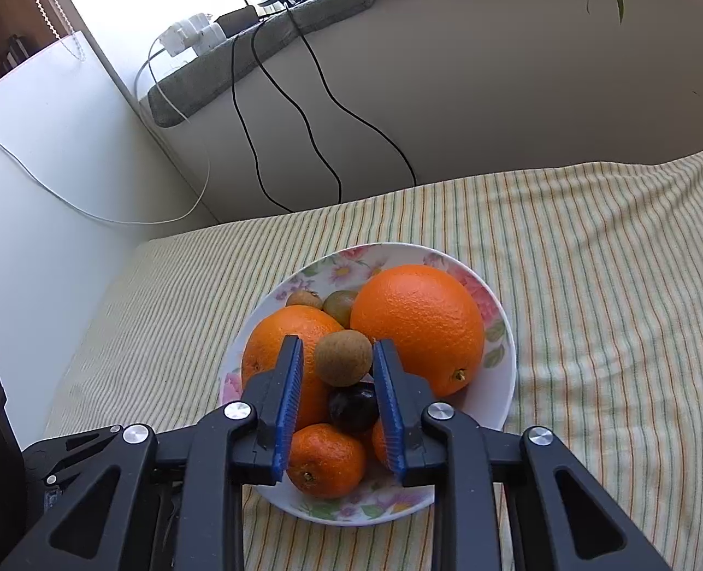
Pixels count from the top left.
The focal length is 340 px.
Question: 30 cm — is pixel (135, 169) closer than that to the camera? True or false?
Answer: False.

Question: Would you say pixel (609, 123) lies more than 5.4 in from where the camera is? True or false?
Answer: True.

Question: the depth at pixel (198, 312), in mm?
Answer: 315 mm.

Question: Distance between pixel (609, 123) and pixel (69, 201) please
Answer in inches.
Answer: 31.6 in.

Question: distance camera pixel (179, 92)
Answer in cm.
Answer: 42.0 cm.

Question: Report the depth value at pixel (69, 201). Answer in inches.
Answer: 14.6 in.

